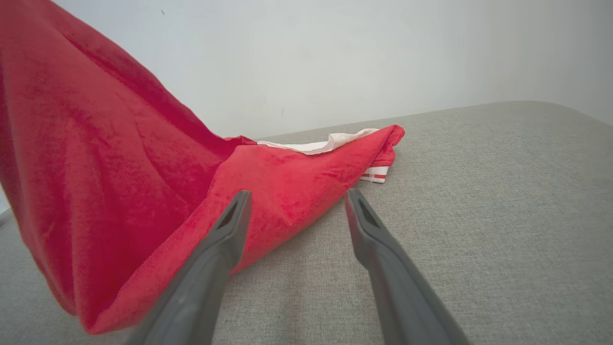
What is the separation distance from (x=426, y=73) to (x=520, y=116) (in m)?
0.236

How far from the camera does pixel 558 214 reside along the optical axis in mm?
174

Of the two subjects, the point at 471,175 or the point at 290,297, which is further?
the point at 471,175

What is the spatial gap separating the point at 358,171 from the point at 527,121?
0.874 feet

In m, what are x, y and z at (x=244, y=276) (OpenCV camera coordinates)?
(-0.051, 0.068, 0.184)

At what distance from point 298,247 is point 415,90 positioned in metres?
0.488

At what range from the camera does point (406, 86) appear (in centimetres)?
51.4

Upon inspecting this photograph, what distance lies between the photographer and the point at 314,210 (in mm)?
197

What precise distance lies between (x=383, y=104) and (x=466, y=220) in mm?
421

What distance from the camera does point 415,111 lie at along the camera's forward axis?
54.3 cm

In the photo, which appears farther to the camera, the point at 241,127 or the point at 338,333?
the point at 241,127

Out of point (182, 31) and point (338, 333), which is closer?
point (338, 333)

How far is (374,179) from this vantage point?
239 mm

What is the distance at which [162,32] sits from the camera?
0.484 m

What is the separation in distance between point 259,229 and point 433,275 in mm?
125

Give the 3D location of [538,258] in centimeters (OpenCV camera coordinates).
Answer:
(15.8, 4.7, 15.3)

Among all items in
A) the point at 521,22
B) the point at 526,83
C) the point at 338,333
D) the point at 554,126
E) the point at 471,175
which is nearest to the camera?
the point at 338,333

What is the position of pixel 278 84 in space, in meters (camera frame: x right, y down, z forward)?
(-0.070, -0.244, 0.533)

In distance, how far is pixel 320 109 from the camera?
55.8 centimetres

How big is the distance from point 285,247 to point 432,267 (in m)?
0.113

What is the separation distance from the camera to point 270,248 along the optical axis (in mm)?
179

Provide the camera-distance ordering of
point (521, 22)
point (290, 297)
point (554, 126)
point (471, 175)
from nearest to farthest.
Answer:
point (290, 297), point (471, 175), point (554, 126), point (521, 22)

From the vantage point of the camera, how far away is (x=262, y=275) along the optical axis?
18.3 cm
